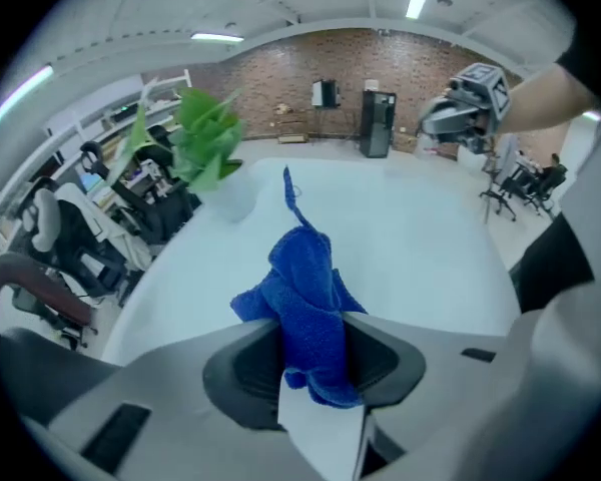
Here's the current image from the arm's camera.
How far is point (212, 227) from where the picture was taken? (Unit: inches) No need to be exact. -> about 10 in
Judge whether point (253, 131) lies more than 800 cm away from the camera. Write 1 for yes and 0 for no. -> 0
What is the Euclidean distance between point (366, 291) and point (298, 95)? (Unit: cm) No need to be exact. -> about 400 cm
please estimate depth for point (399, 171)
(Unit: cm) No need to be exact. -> about 33 cm
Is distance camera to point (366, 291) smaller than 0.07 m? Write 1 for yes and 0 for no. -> 0
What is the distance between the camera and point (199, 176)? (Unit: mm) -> about 168 mm
